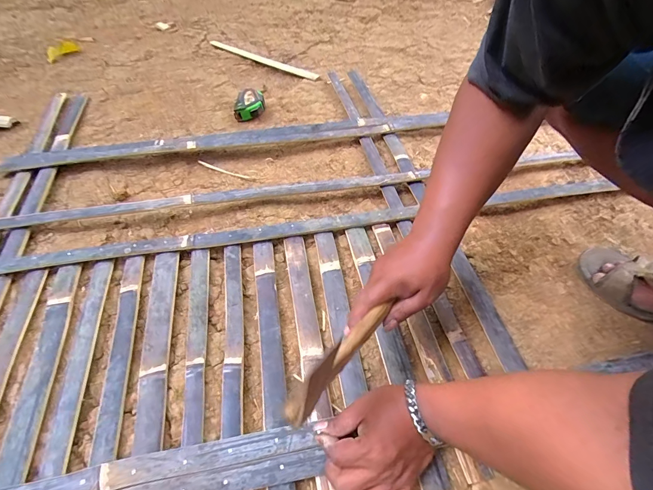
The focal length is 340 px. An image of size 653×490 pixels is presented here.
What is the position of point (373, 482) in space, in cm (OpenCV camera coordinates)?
(4.7, 23.7, 33.5)

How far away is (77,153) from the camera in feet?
2.228

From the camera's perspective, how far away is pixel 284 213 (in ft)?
2.043

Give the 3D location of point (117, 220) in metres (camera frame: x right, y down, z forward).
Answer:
(-0.383, -0.044, 0.618)

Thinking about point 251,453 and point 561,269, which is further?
point 561,269

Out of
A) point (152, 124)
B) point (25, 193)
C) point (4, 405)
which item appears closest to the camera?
point (4, 405)

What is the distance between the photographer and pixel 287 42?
43.05 inches

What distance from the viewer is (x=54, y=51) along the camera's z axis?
1.011 metres

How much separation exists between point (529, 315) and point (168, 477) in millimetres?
520

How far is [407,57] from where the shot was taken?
1.036 m

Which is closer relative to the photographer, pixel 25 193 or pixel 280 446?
pixel 280 446

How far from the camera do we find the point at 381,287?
0.373m

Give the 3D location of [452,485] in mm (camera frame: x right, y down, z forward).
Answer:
(143, 273, 380)

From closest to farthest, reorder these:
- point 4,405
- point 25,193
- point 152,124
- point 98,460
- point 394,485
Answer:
point 394,485 < point 98,460 < point 4,405 < point 25,193 < point 152,124

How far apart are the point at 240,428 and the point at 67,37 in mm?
1358

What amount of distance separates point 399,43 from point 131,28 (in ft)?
3.091

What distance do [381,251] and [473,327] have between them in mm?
184

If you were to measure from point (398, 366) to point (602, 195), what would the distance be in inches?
21.88

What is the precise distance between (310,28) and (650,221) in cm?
112.0

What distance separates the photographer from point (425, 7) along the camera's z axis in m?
1.325

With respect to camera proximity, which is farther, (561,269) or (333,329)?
(561,269)

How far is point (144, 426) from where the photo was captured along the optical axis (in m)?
0.399

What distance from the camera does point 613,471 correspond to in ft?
0.601
